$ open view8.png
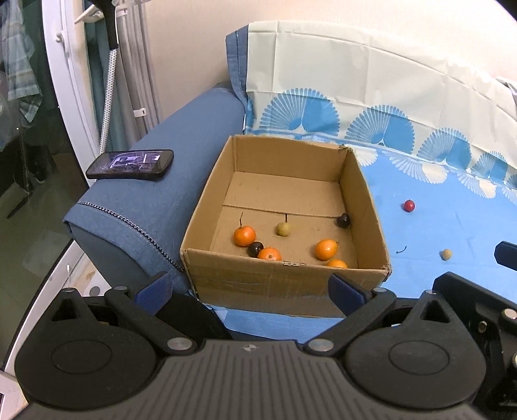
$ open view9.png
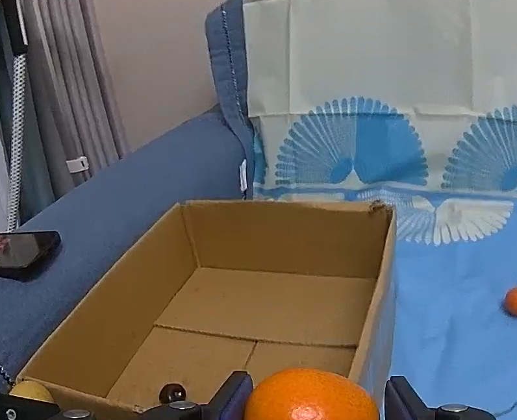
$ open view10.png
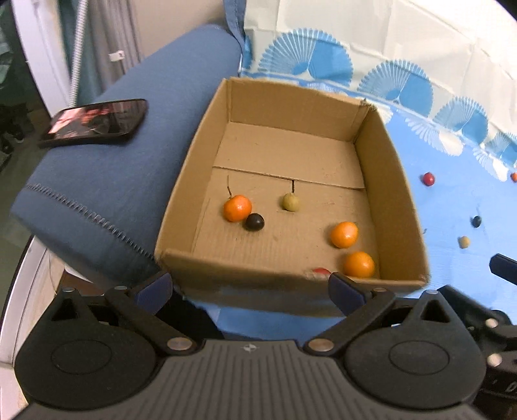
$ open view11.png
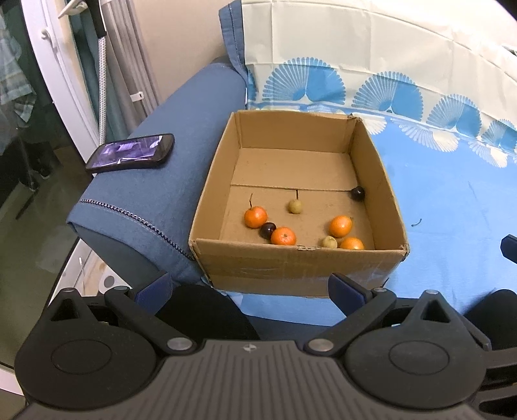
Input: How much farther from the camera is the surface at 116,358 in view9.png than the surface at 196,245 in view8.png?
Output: 14.7 cm
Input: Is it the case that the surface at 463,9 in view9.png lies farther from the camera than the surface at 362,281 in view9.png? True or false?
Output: True
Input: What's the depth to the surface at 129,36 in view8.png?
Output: About 65.0 cm
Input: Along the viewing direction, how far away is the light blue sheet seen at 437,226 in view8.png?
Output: About 48.4 cm
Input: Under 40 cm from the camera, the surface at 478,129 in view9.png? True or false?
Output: False
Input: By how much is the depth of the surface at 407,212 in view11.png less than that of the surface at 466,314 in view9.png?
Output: 8.7 cm
